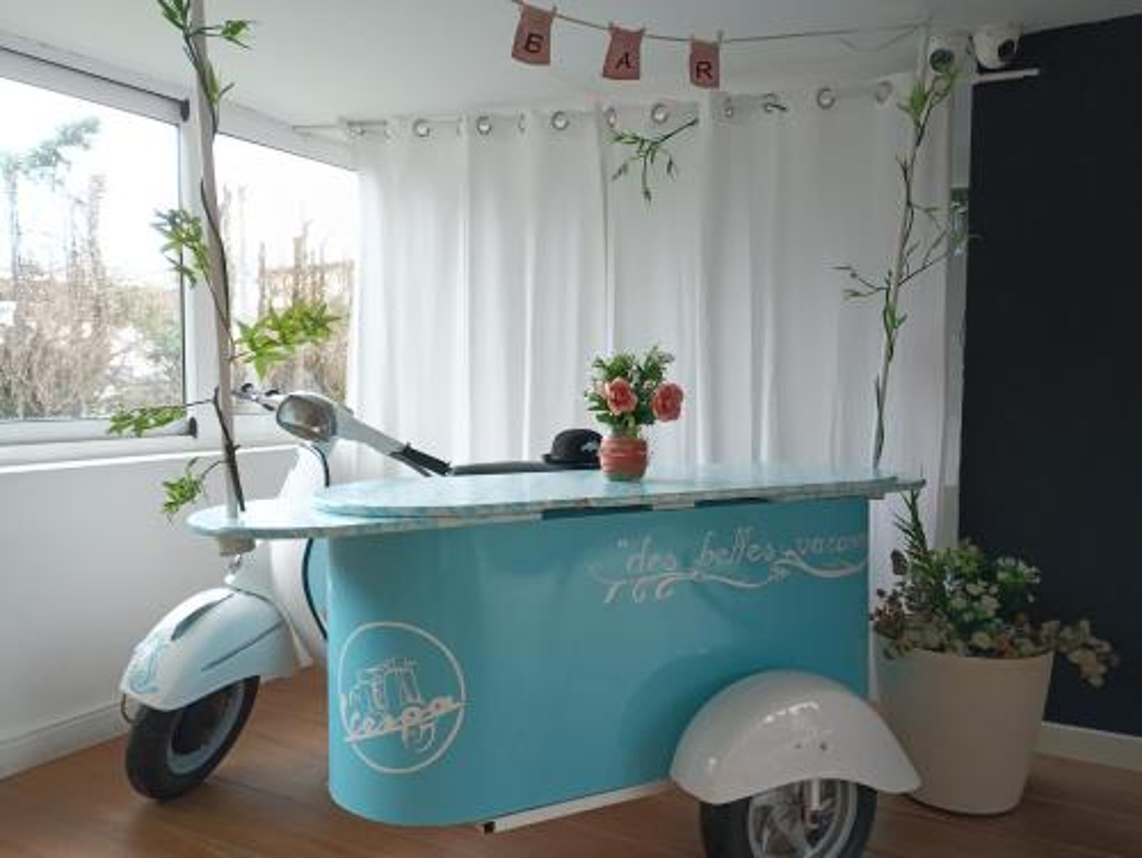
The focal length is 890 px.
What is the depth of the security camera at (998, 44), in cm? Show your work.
Edge pixels: (971, 41), (1019, 41)
True size ≈ 13.6 cm
Size in pixels = 1019 - 971 = 48 px
Depth = focal length × true size / size in pixels = 890 × 13.6 / 48 = 252.2 cm
